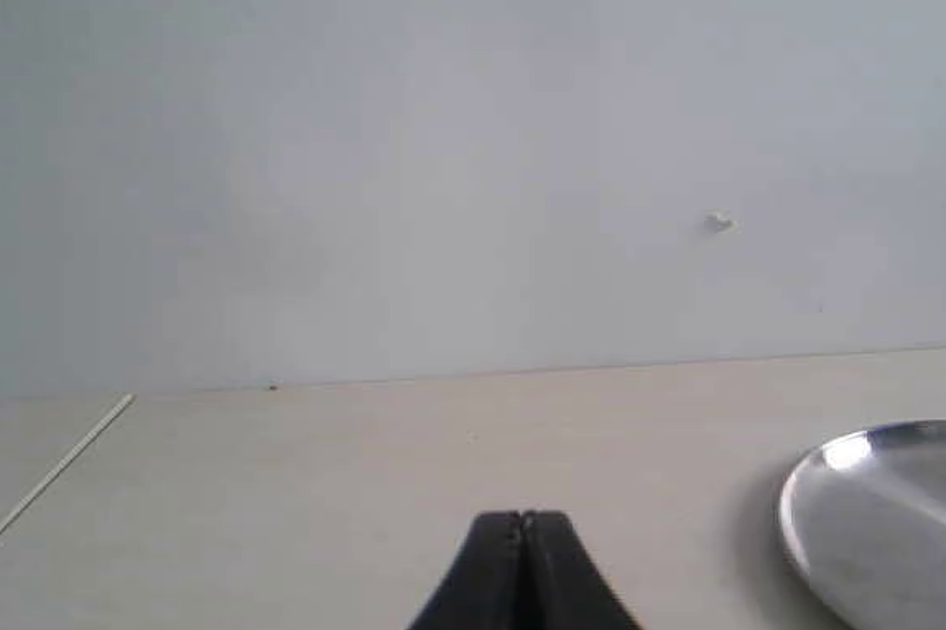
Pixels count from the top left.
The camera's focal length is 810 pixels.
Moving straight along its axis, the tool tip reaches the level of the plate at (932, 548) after 0.283 metres.
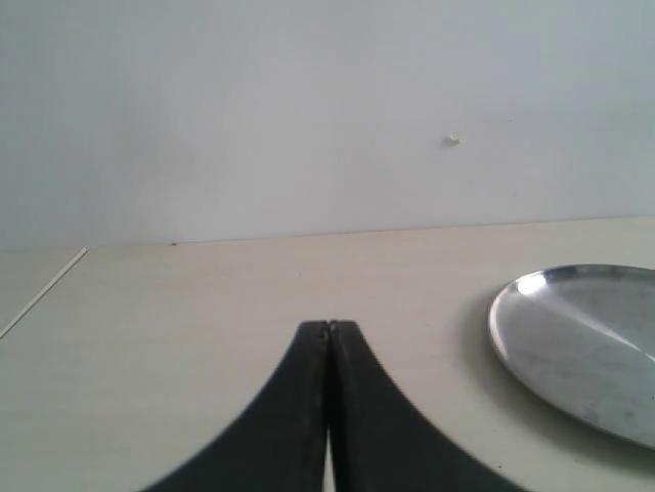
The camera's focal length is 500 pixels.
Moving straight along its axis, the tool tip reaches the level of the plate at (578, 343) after 0.284 metres.
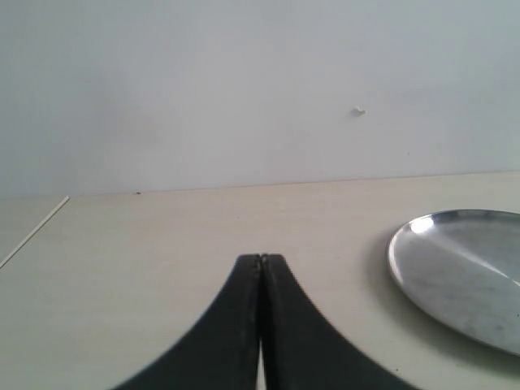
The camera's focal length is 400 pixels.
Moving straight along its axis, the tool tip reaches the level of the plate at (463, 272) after 0.283 metres.
